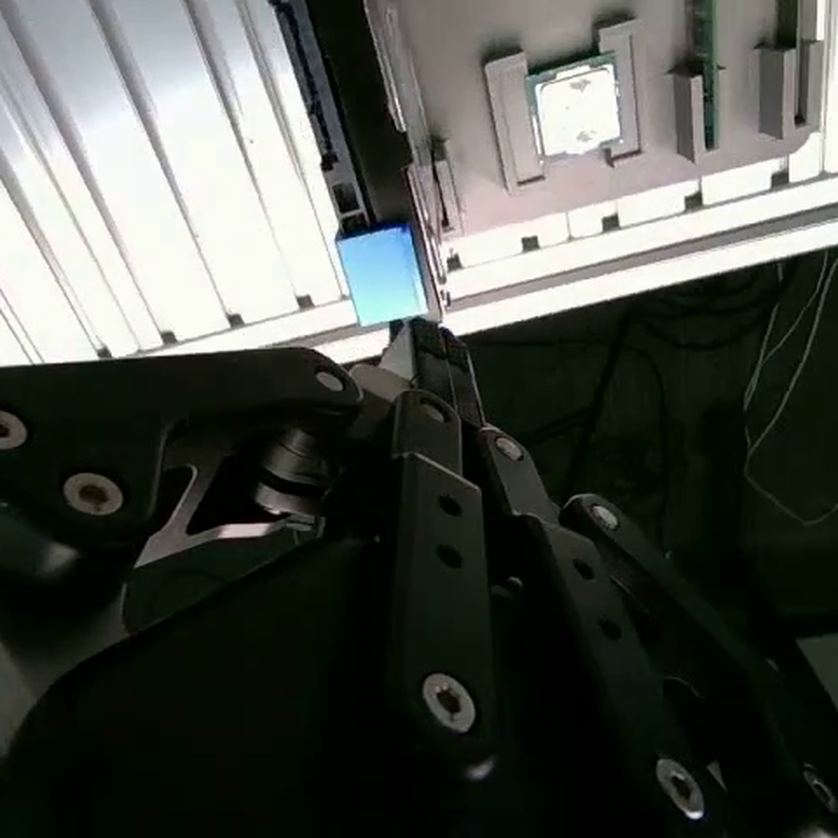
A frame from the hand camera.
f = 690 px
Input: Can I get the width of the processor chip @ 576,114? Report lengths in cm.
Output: 3.6
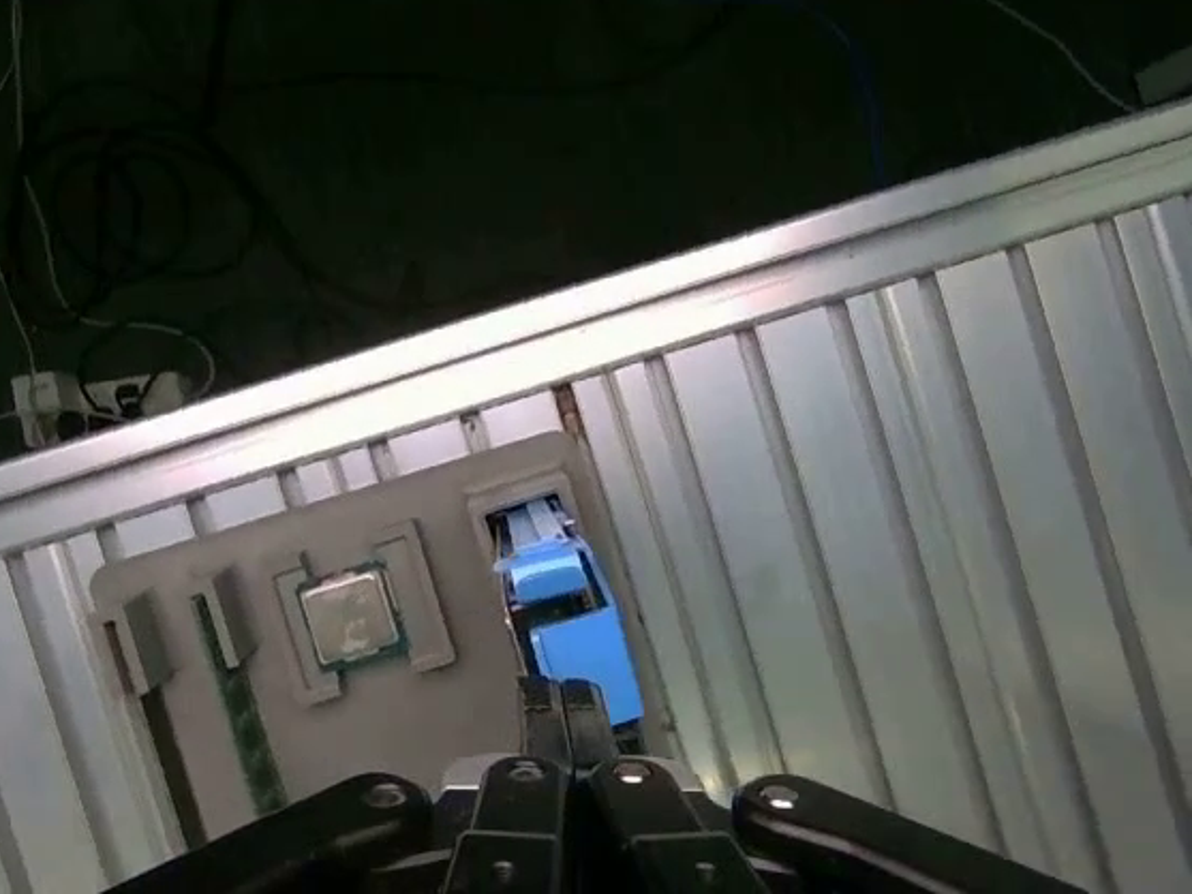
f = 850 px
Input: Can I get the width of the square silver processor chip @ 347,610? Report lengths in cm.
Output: 3.4
